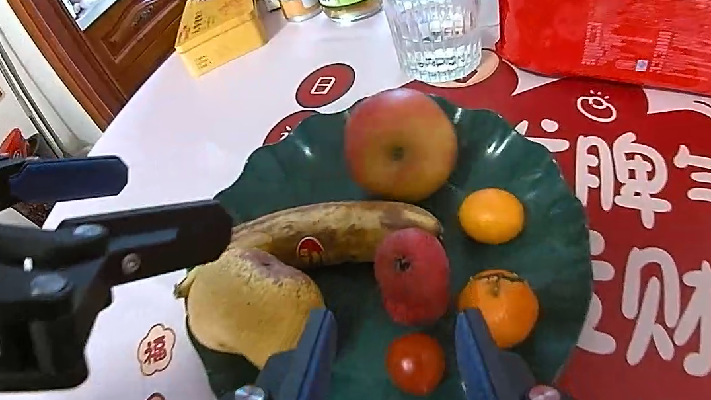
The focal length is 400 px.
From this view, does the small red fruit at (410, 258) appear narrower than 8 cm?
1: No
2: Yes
2
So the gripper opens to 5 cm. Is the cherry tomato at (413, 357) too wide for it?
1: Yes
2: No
2
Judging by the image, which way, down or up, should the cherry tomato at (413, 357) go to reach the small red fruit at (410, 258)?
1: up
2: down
1
